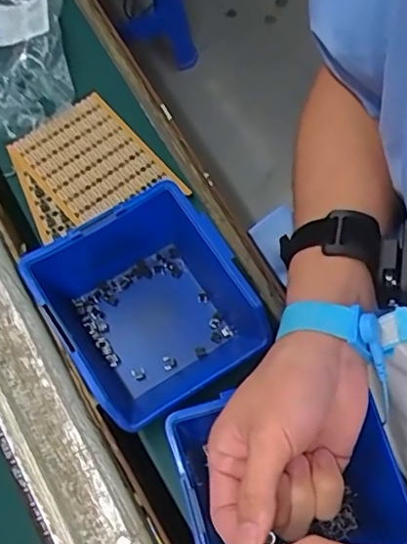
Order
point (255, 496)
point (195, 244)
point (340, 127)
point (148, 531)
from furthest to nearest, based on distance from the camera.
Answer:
point (195, 244) → point (340, 127) → point (148, 531) → point (255, 496)

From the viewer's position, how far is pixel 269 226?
517 millimetres

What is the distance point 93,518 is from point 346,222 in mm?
232

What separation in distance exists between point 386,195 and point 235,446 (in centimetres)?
19.2

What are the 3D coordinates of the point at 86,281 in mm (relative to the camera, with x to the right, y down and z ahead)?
(-85, 8, 447)

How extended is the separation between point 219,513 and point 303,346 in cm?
10.3

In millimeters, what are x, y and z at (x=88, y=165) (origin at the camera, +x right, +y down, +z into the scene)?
(-91, -83, 498)

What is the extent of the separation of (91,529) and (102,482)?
0.087 ft

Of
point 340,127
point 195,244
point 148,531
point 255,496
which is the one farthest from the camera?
point 195,244

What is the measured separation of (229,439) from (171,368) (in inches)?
4.70

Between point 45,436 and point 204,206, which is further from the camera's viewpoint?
point 204,206

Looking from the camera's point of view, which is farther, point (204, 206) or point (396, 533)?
point (204, 206)

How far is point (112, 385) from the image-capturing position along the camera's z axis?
0.42m

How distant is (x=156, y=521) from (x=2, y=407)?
0.382 ft

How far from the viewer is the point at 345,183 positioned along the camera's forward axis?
1.293 ft

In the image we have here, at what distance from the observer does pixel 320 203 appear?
0.40 metres

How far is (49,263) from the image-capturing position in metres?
0.41

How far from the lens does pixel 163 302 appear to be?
456 mm

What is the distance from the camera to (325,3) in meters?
0.40

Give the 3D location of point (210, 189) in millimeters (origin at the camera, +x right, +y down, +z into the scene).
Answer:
(6, -63, 472)

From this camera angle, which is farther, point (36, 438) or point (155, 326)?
point (155, 326)

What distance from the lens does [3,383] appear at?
1.215 feet

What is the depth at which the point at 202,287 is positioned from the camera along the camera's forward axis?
1.497 feet
